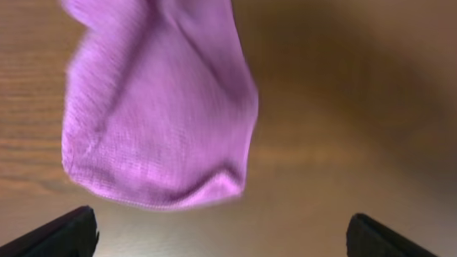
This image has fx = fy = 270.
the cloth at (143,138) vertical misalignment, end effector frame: 3.4 centimetres down
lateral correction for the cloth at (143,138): left
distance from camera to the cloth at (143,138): 24.1 centimetres
